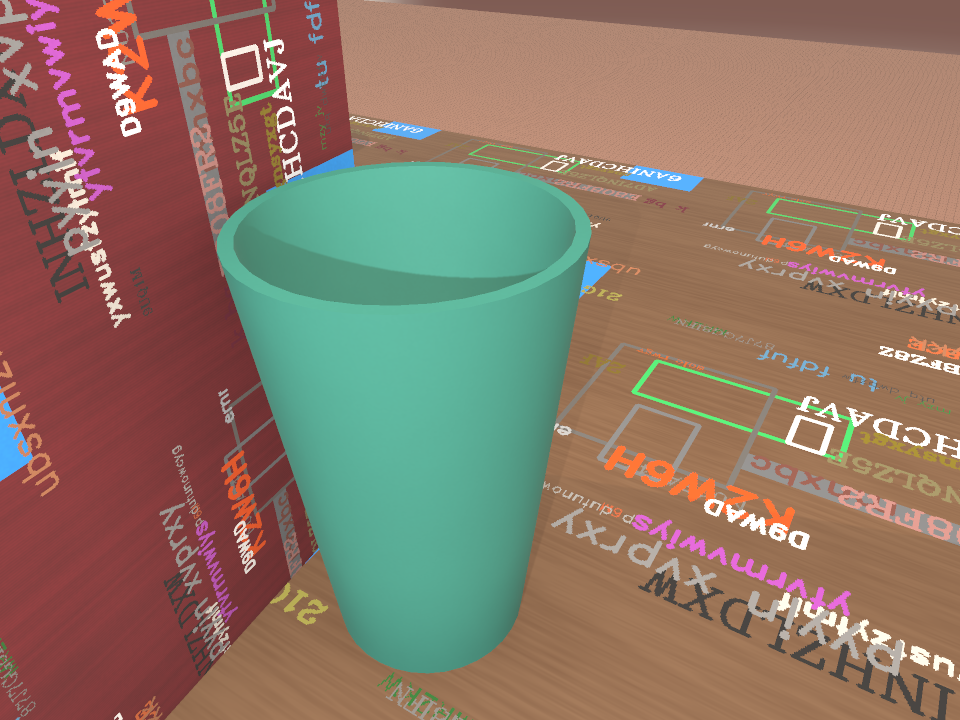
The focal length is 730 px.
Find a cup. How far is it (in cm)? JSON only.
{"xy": [414, 385], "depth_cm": 12.4}
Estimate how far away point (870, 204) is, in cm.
211.2
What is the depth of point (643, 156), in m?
2.48
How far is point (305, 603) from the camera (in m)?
0.20
